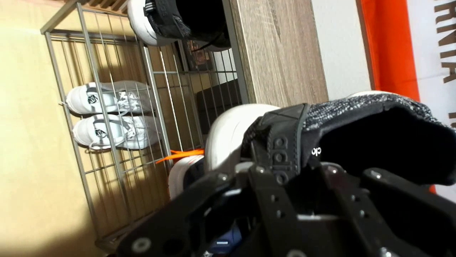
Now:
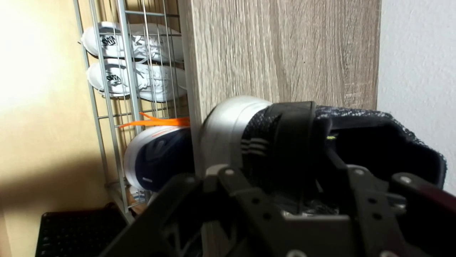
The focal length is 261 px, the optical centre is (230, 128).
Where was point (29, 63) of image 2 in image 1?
[12, 129]
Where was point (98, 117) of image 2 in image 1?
[84, 172]
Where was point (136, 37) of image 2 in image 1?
[121, 93]
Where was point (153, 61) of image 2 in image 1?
[133, 113]
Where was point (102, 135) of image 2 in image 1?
[89, 190]
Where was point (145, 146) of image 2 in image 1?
[189, 171]
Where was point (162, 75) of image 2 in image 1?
[143, 124]
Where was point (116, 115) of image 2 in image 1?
[100, 167]
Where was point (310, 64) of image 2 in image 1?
[299, 93]
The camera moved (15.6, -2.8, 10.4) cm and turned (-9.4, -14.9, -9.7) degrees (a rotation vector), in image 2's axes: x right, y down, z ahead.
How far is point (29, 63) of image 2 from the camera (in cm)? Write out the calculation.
Same point in image 1: (12, 129)
Lens distortion: small
Corrected for the turn = (12, 129) rotated by (9.4, 14.9, 9.7) degrees = (111, 62)
Parallax in x = 111 - 29 = 82 px
Pixels from centre = 111 - 230 = -119 px
Depth = (focal length * move right - pixels from centre * move ahead) / parallax = (261 * 15.6 - (-119) * 10.4) / 82 = (4071.6 - (-1237.6)) / 82 = 5309.2 / 82 = 64.7 cm
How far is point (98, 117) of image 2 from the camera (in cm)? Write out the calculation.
Same point in image 1: (84, 172)
Lens distortion: small
Corrected for the turn = (84, 172) rotated by (9.4, 14.9, 9.7) degrees = (163, 109)
Parallax in x = 163 - 98 = 65 px
Pixels from centre = 163 - 230 = -67 px
Depth = (focal length * move right - pixels from centre * move ahead) / parallax = (261 * 15.6 - (-67) * 10.4) / 65 = (4071.6 - (-696.8)) / 65 = 4768.4 / 65 = 73.4 cm
